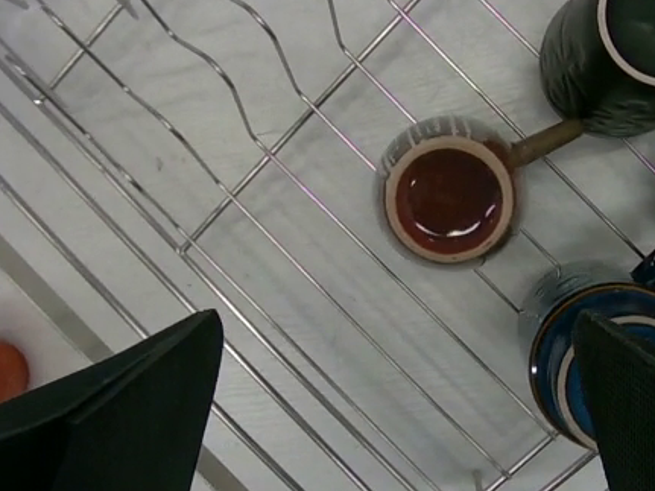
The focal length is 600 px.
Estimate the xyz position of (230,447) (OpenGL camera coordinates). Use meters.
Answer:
(-0.054, -0.113, -0.345)

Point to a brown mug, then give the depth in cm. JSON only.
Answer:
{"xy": [450, 198], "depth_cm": 18.9}

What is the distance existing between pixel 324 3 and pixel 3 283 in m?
0.244

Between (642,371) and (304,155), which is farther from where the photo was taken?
(304,155)

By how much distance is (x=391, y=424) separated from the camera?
320mm

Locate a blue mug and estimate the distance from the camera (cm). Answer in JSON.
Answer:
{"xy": [556, 332], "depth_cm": 20.4}

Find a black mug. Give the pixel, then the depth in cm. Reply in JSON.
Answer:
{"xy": [645, 32], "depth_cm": 17.6}

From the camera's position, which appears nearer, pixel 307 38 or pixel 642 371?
pixel 642 371

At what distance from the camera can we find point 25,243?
362mm

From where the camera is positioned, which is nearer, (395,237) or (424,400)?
(395,237)

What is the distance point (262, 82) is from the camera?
316 millimetres

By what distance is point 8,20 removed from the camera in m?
0.348

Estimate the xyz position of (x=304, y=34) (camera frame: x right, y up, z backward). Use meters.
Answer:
(-0.011, 0.109, -0.308)

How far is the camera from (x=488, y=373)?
302 millimetres

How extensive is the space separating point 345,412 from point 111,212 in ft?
0.559

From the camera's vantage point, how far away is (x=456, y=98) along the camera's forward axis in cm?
29.3

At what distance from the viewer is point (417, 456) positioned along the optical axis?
0.319 meters

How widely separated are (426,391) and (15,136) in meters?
0.270

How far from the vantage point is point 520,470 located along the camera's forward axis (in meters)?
0.306

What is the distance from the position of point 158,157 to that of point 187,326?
8.79 inches
